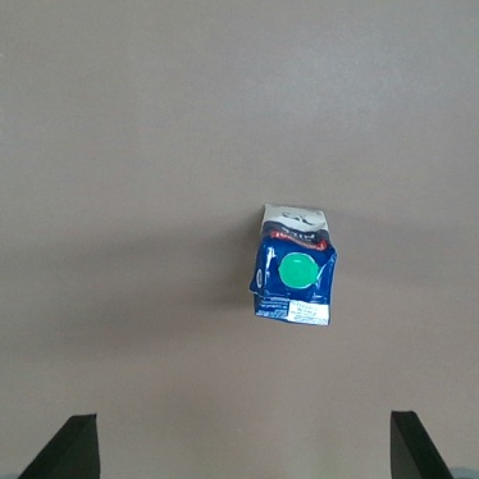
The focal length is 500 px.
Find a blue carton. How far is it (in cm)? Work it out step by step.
Location: (292, 279)
Edges: (256, 260), (333, 269)
Size in pixels = √((333 - 256)² + (269 - 260)²) = 78 px
True size ≈ 7.1 cm
Depth = focal length · true size / size in pixels = 500 · 7.1 / 78 = 45.5 cm
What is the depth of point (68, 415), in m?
0.686
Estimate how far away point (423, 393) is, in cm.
69.6
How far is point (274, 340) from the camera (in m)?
0.674
